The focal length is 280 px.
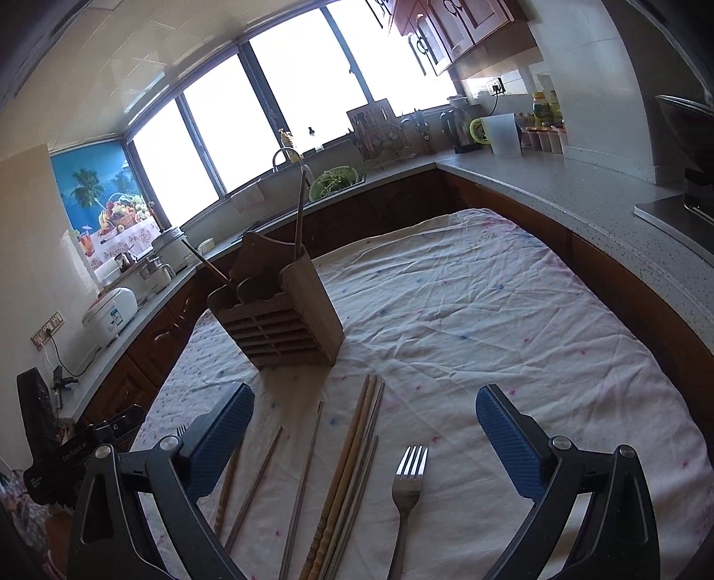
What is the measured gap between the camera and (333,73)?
1.386 m

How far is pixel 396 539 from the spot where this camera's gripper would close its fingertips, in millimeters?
139

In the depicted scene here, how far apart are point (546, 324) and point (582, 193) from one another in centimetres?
32.5

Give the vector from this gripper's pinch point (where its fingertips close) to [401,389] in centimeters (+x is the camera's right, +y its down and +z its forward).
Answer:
(3.8, 4.9, 14.1)

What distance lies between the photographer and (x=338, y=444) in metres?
0.242

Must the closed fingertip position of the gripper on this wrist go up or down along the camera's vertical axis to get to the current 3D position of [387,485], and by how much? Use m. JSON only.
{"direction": "down", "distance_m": 0.110}

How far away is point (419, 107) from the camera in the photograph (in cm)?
149.3

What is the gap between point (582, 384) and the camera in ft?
0.586

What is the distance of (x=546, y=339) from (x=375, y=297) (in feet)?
0.870

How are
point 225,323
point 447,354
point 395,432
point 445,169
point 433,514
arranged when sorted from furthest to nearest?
point 445,169, point 225,323, point 447,354, point 395,432, point 433,514

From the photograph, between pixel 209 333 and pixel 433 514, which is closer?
pixel 433 514

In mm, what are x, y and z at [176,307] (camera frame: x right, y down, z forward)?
(-957, 6, 1179)

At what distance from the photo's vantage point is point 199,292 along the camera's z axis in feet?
4.517

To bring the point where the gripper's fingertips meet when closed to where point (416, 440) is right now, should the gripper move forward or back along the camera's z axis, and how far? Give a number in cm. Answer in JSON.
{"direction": "forward", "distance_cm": 8.8}

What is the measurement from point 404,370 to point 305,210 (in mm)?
1115

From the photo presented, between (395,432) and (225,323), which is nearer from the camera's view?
(395,432)

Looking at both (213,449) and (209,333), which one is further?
(209,333)

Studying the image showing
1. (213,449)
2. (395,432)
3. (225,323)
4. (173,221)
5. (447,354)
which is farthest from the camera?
(173,221)

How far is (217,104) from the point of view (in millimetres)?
1455

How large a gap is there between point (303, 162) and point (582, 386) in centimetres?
172.1

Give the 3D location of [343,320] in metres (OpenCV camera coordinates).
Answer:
(-0.029, 0.022, 0.416)

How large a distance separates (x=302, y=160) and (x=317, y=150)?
154 mm

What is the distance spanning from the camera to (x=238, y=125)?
1.575 metres

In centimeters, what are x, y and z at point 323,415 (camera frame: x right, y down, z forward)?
(-4.2, 11.8, 28.0)

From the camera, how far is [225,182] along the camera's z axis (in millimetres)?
1821

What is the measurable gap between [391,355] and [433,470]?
0.495ft

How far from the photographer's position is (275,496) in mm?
209
